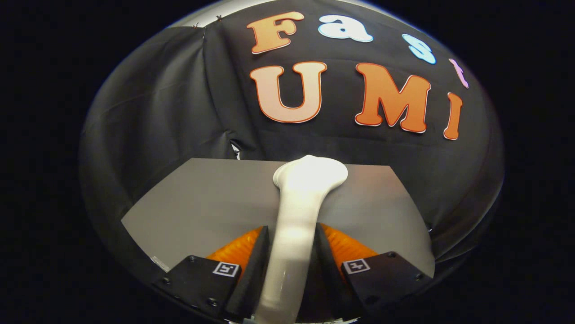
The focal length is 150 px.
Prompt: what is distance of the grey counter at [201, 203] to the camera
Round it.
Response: About 18 centimetres.

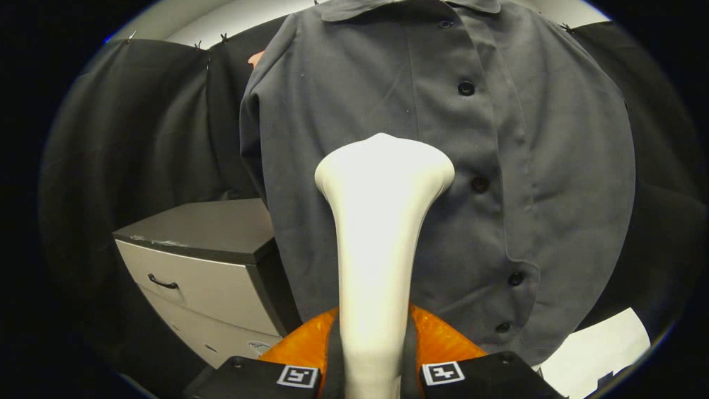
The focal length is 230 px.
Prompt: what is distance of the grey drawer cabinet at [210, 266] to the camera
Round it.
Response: About 26 centimetres.

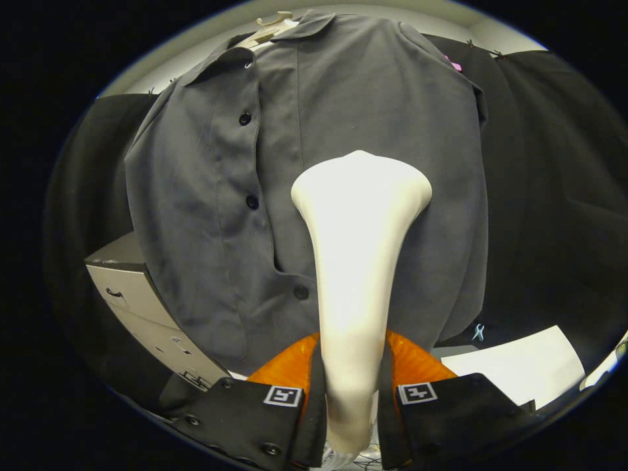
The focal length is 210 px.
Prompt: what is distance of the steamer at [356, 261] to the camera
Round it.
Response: About 12 centimetres.

